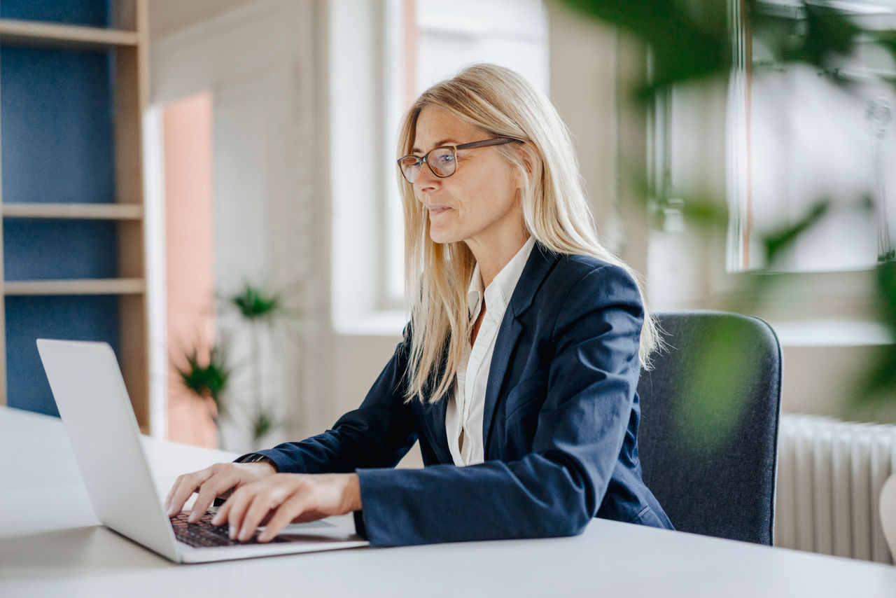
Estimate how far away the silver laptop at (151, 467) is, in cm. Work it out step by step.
Edge pixels: (37, 341), (331, 550)
True span ≈ 35.4 cm
Apparent span = √((331 − 37)² + (550 − 341)²) = 361 px
Focal length ≈ 930 px
Depth = focal length × true span / apparent span = 930 × 35.4 / 361 = 91.2 cm
